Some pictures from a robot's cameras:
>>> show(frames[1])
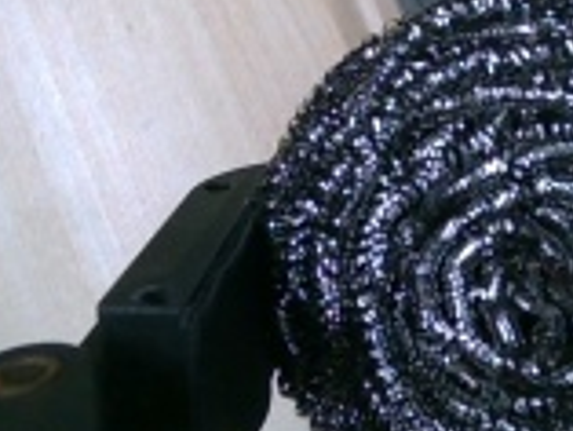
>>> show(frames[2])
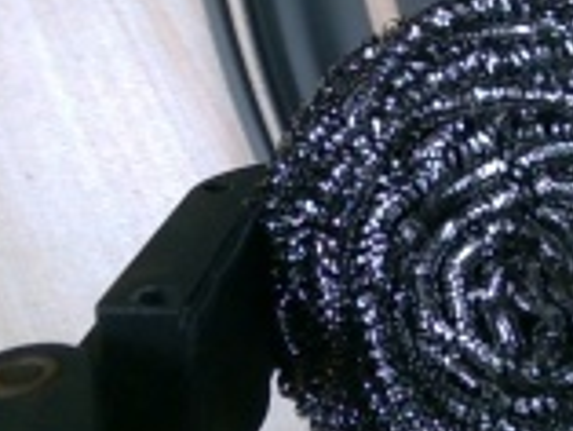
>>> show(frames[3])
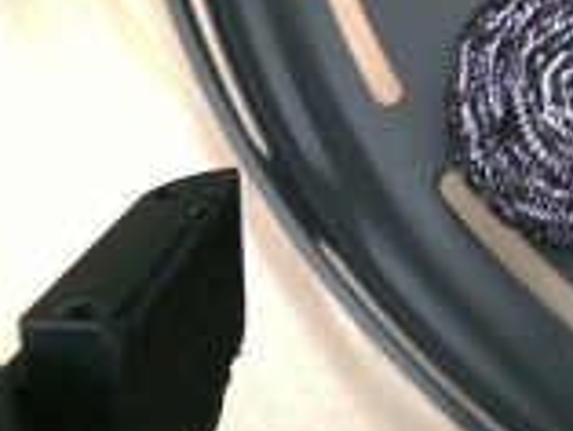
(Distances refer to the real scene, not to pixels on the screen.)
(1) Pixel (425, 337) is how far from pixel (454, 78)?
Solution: 6.2 cm
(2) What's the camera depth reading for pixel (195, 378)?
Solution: 8.7 cm
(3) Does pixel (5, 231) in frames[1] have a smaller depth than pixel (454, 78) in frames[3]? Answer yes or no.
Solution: no
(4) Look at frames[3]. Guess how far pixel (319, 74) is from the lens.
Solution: 19.4 cm
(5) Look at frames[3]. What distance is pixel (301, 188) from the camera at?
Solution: 19.3 cm
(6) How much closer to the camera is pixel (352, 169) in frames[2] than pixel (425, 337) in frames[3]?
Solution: 10.8 cm
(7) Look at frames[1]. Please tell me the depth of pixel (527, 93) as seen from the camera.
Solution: 6.8 cm
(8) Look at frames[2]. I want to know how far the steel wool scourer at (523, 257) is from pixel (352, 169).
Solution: 1.8 cm
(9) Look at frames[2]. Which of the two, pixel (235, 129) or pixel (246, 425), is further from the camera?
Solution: pixel (235, 129)
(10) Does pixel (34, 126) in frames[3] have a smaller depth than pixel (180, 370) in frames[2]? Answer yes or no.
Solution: no
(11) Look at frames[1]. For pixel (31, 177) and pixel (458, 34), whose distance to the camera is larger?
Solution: pixel (31, 177)
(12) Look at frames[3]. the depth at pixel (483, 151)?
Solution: 15.1 cm
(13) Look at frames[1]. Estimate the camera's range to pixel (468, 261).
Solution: 6.8 cm
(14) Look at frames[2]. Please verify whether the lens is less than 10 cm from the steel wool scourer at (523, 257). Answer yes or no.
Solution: yes
